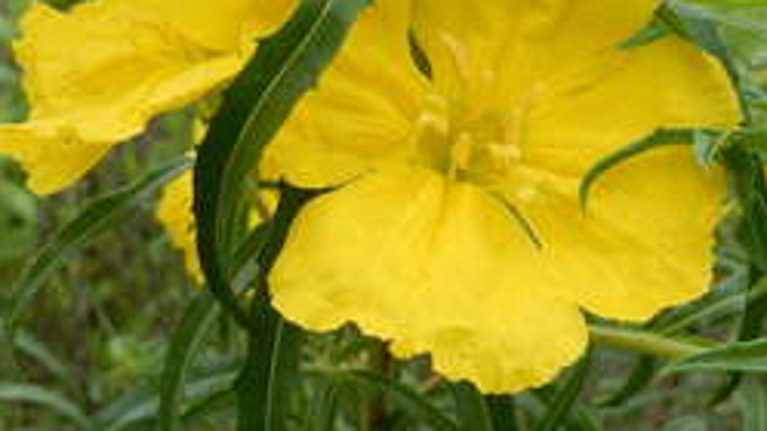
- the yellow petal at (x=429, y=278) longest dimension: 35 mm
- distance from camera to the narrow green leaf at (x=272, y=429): 194 mm
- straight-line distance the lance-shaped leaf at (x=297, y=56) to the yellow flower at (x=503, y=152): 43 mm
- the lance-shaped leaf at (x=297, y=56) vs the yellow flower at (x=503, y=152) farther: The yellow flower
